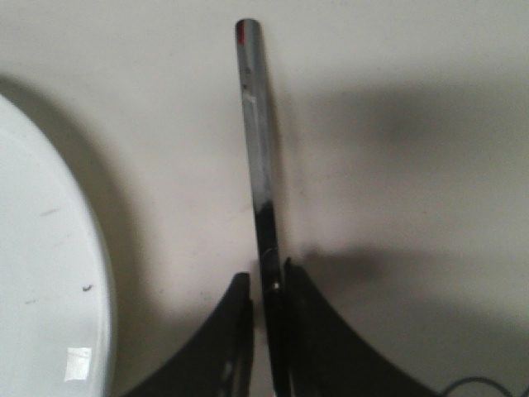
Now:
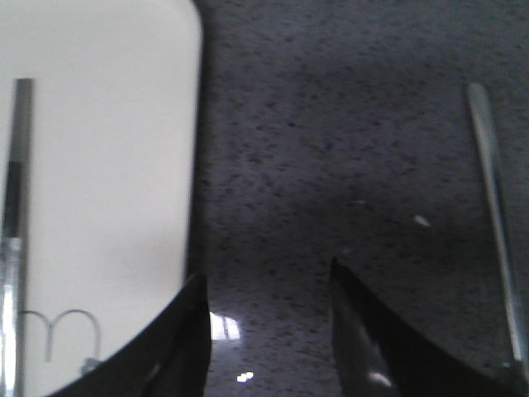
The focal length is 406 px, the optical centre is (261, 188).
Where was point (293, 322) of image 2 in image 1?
out of view
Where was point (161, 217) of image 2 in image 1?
out of view
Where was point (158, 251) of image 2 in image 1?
out of view
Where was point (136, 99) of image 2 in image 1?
out of view
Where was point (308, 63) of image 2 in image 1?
out of view
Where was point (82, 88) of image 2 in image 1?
[509, 36]
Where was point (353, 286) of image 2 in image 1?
on the gripper
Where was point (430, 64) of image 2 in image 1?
out of view
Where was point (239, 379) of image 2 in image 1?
out of view
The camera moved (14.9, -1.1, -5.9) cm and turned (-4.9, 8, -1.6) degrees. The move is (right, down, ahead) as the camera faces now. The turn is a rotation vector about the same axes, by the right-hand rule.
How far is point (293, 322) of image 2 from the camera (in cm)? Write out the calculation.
Same point in image 1: out of view, so can't triangulate
Estimated depth ~ 19.2 cm
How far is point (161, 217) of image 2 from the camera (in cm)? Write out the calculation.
Same point in image 1: out of view, so can't triangulate
Estimated depth ~ 19.3 cm
